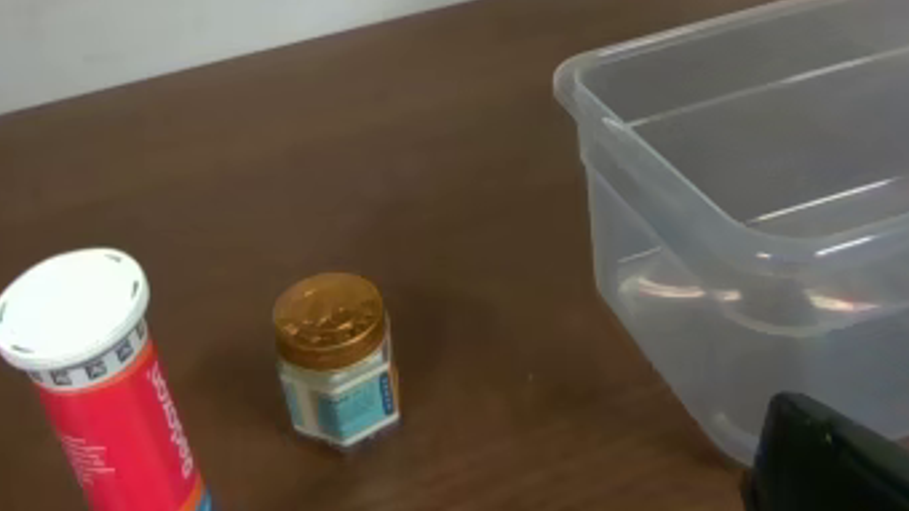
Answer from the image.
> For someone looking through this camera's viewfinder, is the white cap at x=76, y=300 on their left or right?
left
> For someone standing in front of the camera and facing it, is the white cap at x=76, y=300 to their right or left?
right
